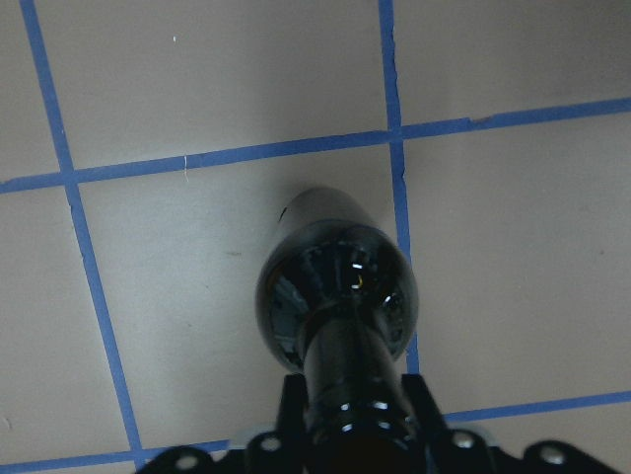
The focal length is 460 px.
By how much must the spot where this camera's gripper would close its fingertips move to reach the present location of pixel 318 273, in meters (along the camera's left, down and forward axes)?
(0.012, -0.044, 0.023)

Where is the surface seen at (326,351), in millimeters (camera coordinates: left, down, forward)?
(-2, 38, 150)

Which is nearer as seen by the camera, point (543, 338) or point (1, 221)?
point (1, 221)

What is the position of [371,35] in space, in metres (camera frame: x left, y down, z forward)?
(-0.035, -0.138, 0.313)

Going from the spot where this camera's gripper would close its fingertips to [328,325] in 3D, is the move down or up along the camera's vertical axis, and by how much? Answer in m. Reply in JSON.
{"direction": "up", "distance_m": 0.026}

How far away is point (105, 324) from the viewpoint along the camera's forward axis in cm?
36.3

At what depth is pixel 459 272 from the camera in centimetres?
35.4

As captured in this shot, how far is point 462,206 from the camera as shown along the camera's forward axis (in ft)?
1.123

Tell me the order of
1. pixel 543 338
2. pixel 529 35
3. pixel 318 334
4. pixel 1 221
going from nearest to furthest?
1. pixel 318 334
2. pixel 529 35
3. pixel 1 221
4. pixel 543 338

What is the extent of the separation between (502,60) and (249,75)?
17.7 centimetres

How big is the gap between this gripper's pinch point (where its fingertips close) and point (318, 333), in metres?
0.027

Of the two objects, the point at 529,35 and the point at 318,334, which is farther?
the point at 529,35

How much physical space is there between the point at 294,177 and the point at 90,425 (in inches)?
10.73

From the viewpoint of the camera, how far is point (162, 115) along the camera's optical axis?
0.325 meters

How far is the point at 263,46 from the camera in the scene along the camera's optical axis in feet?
1.032

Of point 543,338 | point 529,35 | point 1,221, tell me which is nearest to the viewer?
point 529,35

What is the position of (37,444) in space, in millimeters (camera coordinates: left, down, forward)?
(242, 179, 389)

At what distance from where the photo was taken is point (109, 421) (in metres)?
0.383

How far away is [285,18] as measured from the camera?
0.310 metres

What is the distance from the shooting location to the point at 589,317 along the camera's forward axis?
0.364 m

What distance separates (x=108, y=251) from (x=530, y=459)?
32.4 cm

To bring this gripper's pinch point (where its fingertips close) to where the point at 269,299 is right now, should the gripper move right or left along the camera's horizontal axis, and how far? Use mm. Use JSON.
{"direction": "left", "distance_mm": 33}

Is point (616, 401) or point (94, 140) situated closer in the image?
point (94, 140)

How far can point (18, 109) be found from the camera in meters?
0.324

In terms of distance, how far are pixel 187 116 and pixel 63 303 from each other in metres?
0.179

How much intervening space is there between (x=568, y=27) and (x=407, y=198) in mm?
160

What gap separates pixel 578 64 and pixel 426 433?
0.304m
